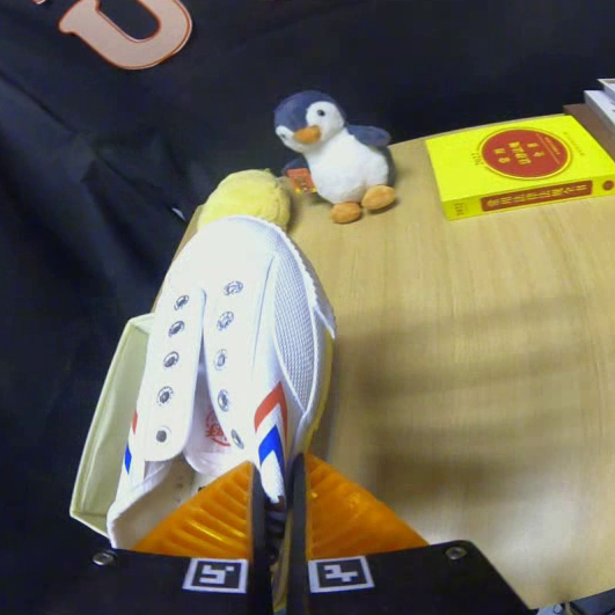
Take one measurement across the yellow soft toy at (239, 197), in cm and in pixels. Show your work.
Actual size ≈ 13.2 cm
Endpoints: (208, 197), (290, 199)
Apparent size = √((290 − 208)² + (199 − 197)²) = 82 px
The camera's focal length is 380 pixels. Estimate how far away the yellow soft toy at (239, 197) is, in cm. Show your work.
Depth = focal length × actual size ÷ apparent size = 380 × 13.2 ÷ 82 = 61.2 cm
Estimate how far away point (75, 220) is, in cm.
100.2
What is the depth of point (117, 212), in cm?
106.5
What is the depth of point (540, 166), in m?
0.383
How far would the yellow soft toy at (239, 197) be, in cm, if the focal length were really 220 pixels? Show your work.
Depth = focal length × actual size ÷ apparent size = 220 × 13.2 ÷ 82 = 35.4 cm
